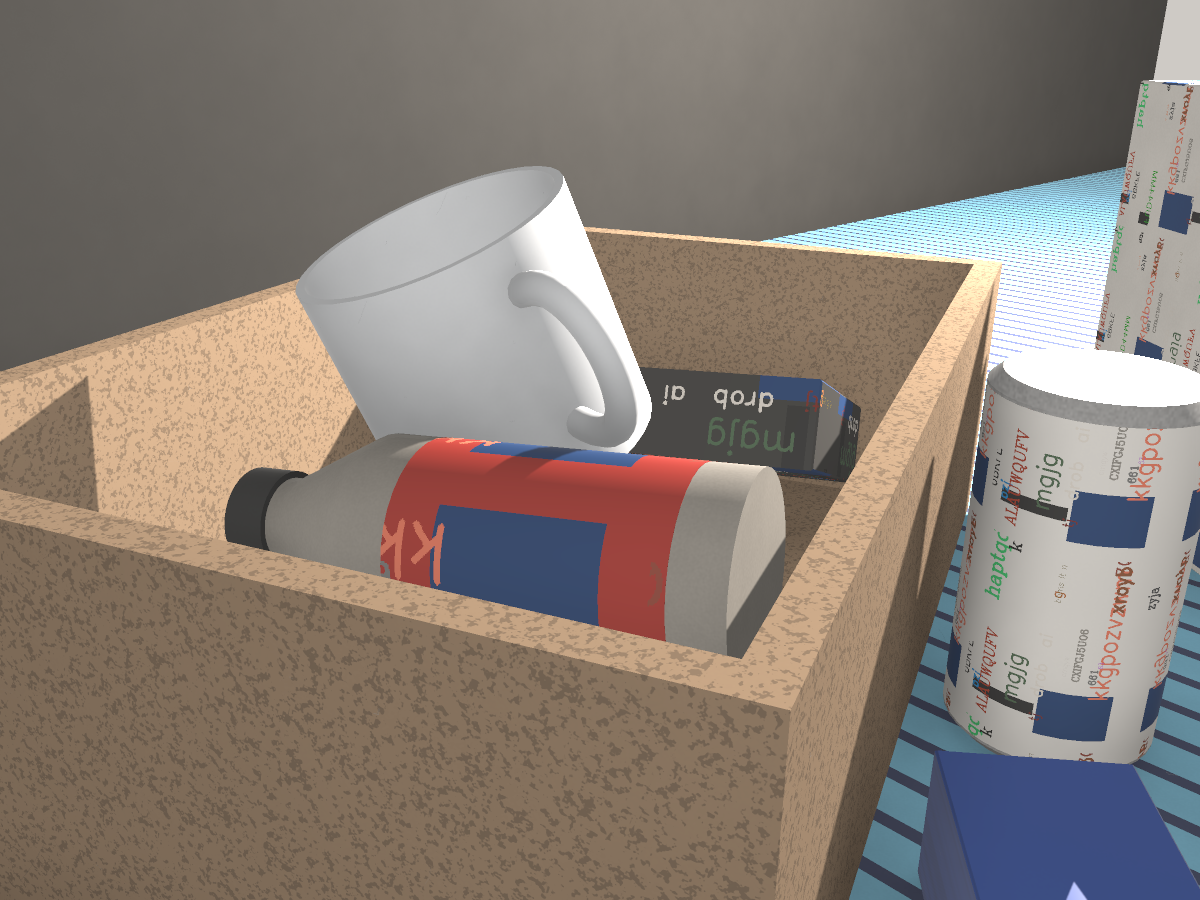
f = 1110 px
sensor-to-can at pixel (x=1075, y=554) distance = 31.8 cm.
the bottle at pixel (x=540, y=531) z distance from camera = 27.2 cm.
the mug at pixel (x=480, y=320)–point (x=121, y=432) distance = 13.6 cm.
